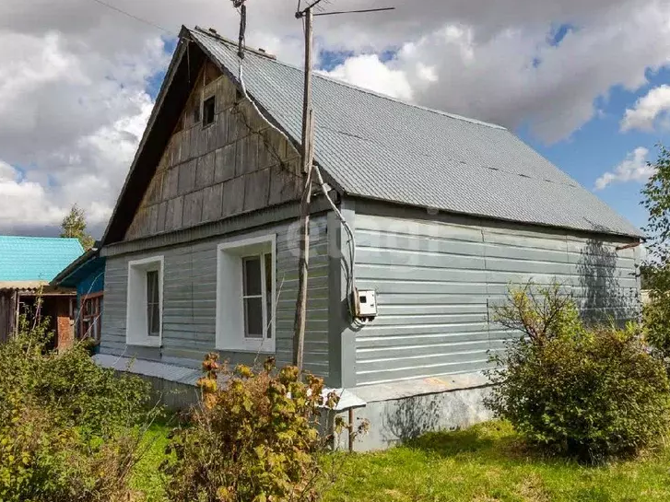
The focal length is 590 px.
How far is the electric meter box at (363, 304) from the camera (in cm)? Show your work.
Opposite edges: (365, 289), (365, 320)
Actual size ≈ 38.9 cm
Size in pixels = 320 - 289 = 31 px
Depth = focal length × actual size / size in pixels = 590 × 38.9 / 31 = 740.4 cm
